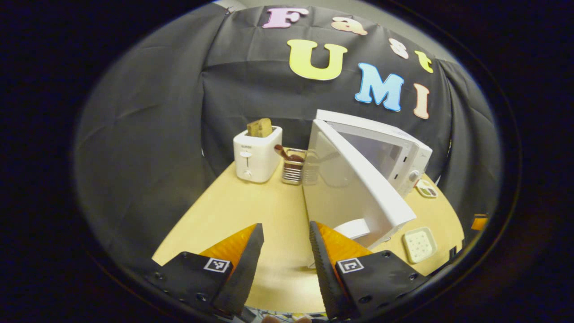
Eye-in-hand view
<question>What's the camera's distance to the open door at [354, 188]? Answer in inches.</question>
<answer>around 6.1 in</answer>
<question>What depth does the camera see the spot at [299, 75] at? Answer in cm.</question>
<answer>around 64.8 cm</answer>
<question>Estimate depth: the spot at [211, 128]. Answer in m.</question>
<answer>around 0.815 m</answer>
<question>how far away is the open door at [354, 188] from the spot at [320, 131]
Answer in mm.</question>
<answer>around 195 mm</answer>
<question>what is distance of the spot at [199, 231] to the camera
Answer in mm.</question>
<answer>around 294 mm</answer>
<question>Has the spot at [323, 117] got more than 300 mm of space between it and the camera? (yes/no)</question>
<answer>yes</answer>
